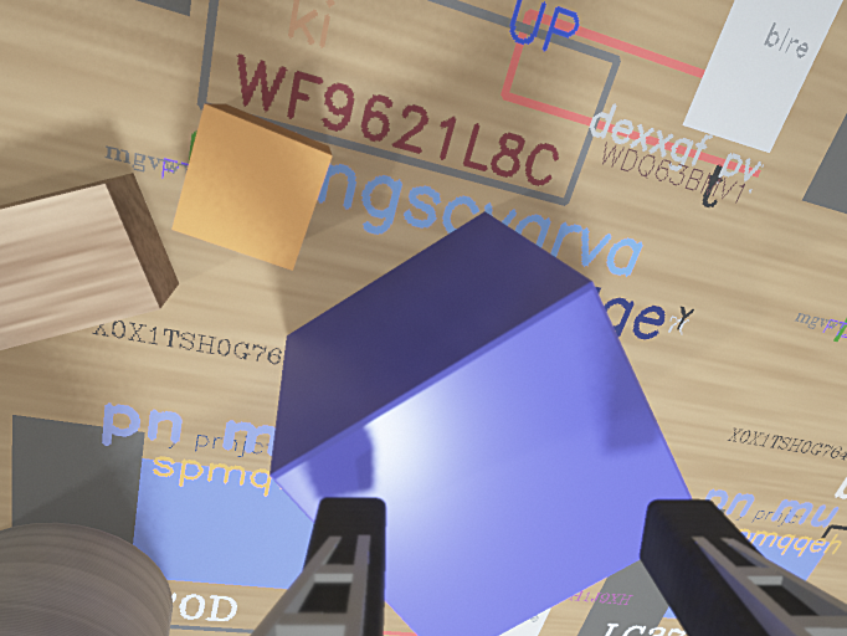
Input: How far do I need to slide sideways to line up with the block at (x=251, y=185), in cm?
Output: 4.5 cm left
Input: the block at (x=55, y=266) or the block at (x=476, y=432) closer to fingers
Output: The block at (x=476, y=432)
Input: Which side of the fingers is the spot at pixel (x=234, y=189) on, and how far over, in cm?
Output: 4.8 cm left
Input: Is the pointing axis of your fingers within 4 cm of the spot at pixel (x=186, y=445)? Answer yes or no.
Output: No
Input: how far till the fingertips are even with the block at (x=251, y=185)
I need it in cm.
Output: 3.4 cm
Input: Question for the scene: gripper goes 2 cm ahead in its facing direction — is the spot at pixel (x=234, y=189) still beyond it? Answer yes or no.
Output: Yes
